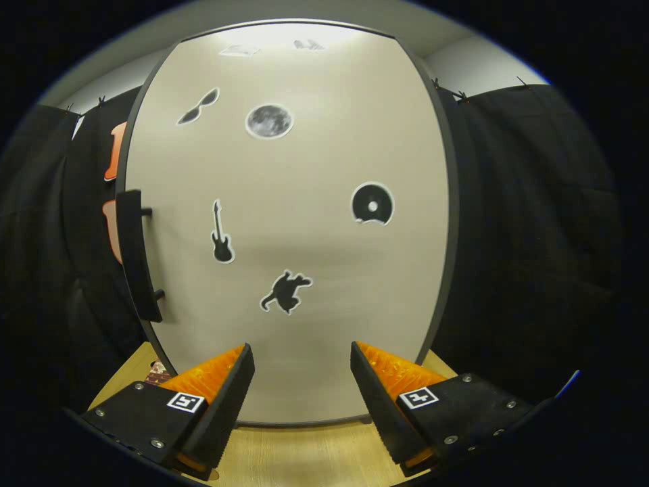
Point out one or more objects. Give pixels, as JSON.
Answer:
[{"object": "coaster", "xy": [157, 371]}, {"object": "pale door", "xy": [297, 223]}]

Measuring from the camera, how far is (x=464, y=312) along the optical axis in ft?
2.94

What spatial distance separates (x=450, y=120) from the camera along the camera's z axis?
914 mm

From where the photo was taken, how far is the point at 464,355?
795 millimetres

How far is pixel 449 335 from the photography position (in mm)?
962

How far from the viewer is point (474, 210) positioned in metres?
0.89

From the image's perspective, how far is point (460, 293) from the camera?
37.56 inches

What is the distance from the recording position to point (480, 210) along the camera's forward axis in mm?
849
